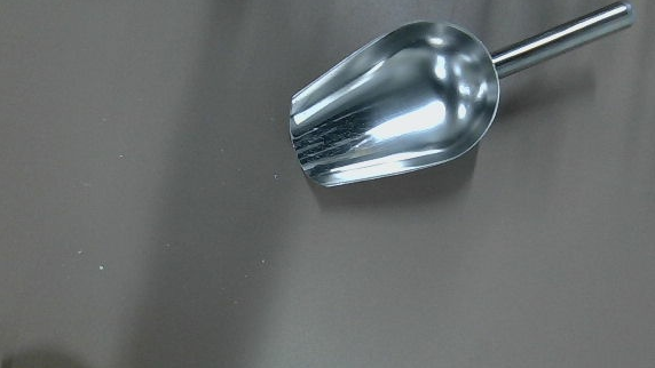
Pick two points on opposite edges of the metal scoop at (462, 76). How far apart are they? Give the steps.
Real size ~ 8.1 cm
Opposite edges: (446, 23), (481, 139)
Size in the image = sqrt((481 - 446)**2 + (139 - 23)**2) = 121 px
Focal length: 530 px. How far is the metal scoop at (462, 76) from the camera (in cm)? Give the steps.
Depth = focal length * real size / size in the image = 530 * 8.1 / 121 = 35.5 cm
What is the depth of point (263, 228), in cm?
38.8
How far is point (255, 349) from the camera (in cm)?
38.3
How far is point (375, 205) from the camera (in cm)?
38.9
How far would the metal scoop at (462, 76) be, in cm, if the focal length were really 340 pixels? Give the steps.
Depth = focal length * real size / size in the image = 340 * 8.1 / 121 = 22.8 cm
